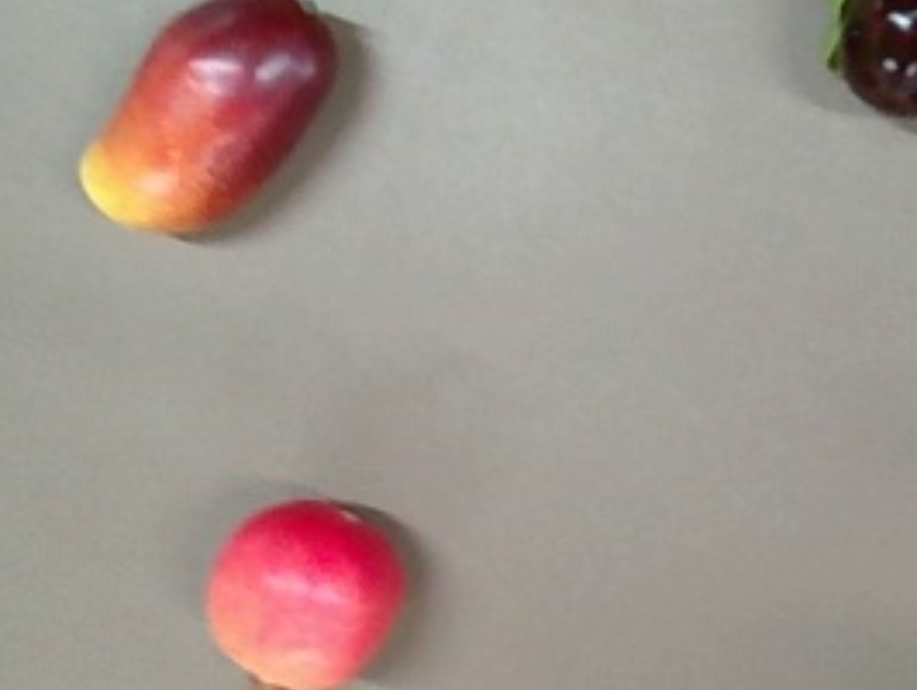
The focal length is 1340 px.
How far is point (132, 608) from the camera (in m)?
0.619
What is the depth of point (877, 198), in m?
0.538
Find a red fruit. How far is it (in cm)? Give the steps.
Pixel: (305, 588)
Endpoints: (239, 529), (371, 661)
Size in pixels = sqrt((371 - 239)^2 + (661 - 529)^2) = 187 px
Actual size ≈ 7.6 cm
Depth = focal length * actual size / size in pixels = 1340 * 7.6 / 187 = 54.5 cm
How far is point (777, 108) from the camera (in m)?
0.538
